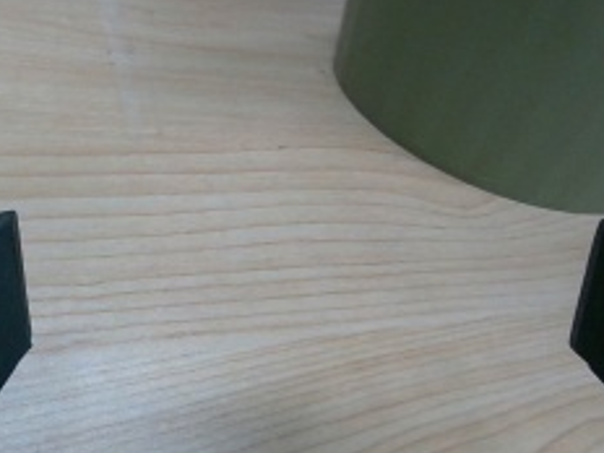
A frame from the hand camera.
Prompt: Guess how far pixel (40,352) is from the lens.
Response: Close to 0.130 meters.

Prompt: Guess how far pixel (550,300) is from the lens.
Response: Close to 0.192 meters.

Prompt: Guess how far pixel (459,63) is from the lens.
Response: Close to 0.206 meters.

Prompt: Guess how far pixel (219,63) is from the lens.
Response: Close to 0.253 meters.

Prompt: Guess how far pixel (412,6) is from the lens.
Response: Close to 0.209 meters.

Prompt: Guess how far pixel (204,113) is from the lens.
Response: Close to 0.221 meters.

